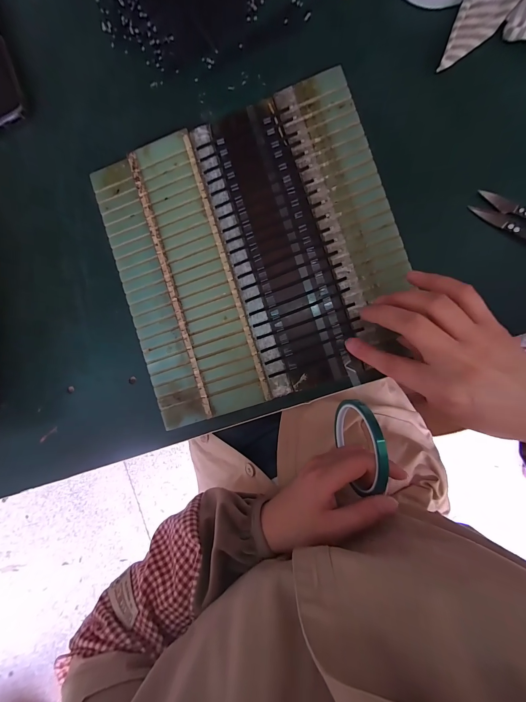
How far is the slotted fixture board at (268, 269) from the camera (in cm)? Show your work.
Opposite edges: (226, 118), (311, 395)
True span ≈ 27.2 cm
Span in pixels = √((311 − 226)² + (395 − 118)²) = 290 px
Focal length ≈ 280 px
Depth = focal length × true span / span in pixels = 280 × 27.2 / 290 = 26.3 cm
